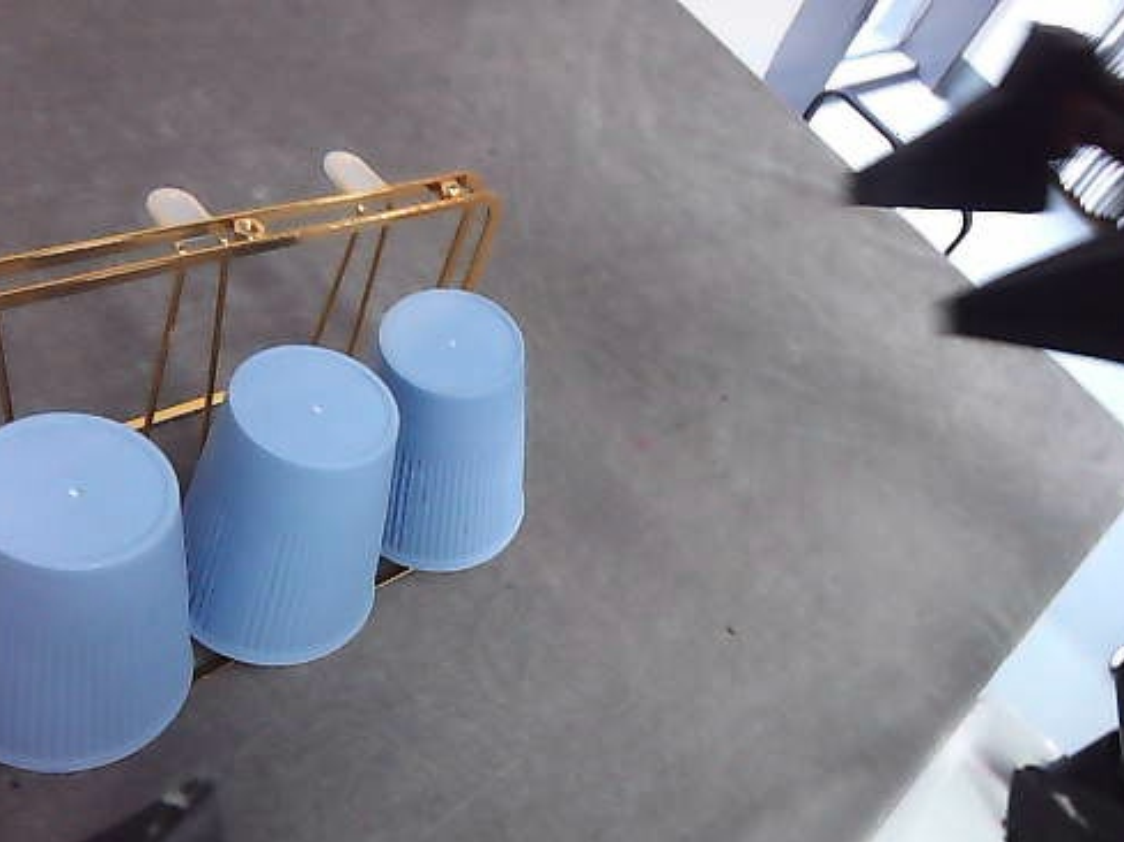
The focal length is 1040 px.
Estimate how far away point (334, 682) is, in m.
0.468
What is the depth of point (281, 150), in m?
0.662
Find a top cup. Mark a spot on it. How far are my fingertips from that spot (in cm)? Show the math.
Where the fingertips would meet: pixel (628, 804), depth ≈ 12.3 cm
Top cup: pixel (451, 350), depth ≈ 40.8 cm
Forward = object depth - fingertip depth = 40.8 - 12.3 = 28.5 cm
Right of the fingertips ≈ -6.7 cm
Down from the fingertips ≈ -10.9 cm
Distance = √(forward² + right² + down²) = √(28.5² + (-6.7)² + (-10.9)²) = 31.2 cm
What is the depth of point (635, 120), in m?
0.871
